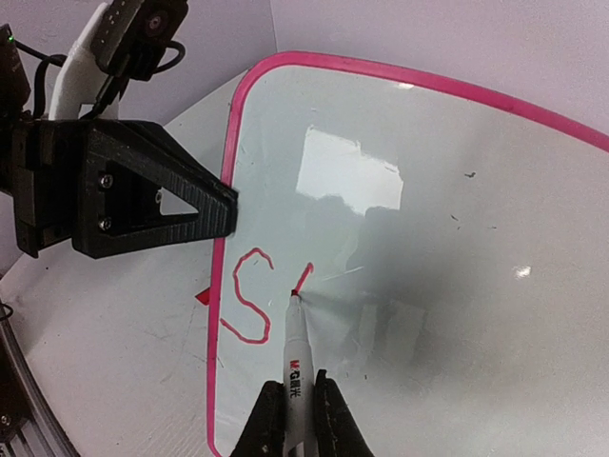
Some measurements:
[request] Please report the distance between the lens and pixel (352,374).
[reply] around 5.9 inches
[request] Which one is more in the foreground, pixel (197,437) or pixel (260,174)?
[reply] pixel (260,174)
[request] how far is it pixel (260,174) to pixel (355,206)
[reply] around 1.7 inches
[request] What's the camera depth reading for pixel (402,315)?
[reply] around 5.2 inches
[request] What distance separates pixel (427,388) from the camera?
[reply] around 5.4 inches
